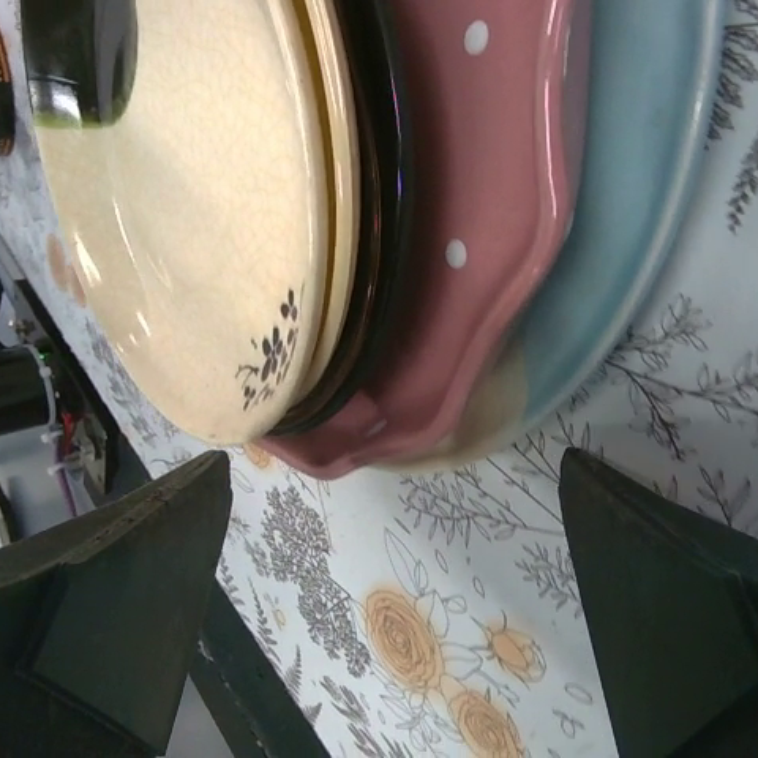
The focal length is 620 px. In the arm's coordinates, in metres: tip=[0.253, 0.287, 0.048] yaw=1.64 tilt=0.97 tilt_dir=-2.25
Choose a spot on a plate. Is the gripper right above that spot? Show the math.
Plate: pixel (190, 201)
Going straight down, the gripper lands at: (461, 441)
Error right in the picture ≈ -0.070 m
Error up in the picture ≈ 0.062 m
Picture right, in the arm's axes = (cos(yaw), sin(yaw)) = (cos(1.64), sin(1.64)) = (-0.069, 0.998)
Picture up, in the arm's axes = (-sin(yaw), cos(yaw)) = (-0.998, -0.069)
Move = error right · picture right + error up · picture up = -0.070 · (-0.069, 0.998) + 0.062 · (-0.998, -0.069) = (-0.057, -0.074) m
New position = tip + move = (0.253, 0.287) + (-0.057, -0.074) = (0.196, 0.213) m
Distance to move = √((-0.057)² + (-0.074)²) = 0.093 m
Lined up (within 0.02 m)? 0.093 ≥ 0.02, so no
